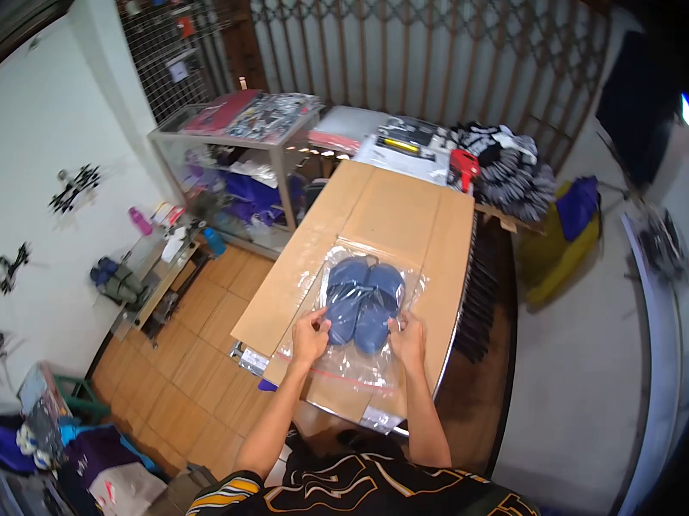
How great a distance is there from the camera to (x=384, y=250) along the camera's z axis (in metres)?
0.727

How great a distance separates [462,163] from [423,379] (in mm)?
780

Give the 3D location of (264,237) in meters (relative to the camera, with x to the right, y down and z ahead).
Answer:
(-0.531, -0.136, 1.701)

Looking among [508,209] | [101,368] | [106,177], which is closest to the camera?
[508,209]

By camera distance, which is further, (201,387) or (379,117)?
(201,387)

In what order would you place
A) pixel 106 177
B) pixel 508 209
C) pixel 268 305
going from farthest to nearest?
pixel 106 177 > pixel 508 209 > pixel 268 305

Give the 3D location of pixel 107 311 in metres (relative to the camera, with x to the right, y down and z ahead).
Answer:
(-1.706, 0.388, 1.309)

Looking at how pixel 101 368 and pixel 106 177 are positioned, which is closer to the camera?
pixel 106 177

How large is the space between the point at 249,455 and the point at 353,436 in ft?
3.440

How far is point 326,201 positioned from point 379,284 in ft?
1.168

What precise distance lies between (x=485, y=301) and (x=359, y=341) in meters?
0.700

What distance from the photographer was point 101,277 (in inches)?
42.88

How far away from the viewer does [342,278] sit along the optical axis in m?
0.619

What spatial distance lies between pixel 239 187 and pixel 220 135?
424 mm

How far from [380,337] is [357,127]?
2.956ft

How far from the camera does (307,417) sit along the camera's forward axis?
132.0 centimetres

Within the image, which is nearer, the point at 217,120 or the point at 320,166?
the point at 217,120

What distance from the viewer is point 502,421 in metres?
1.166

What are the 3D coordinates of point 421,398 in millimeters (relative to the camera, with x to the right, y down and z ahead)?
(153, 261, 434)

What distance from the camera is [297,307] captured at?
646 millimetres

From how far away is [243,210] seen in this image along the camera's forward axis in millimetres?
1572

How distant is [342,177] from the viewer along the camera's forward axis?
87.8 centimetres

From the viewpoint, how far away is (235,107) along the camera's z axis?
1033mm
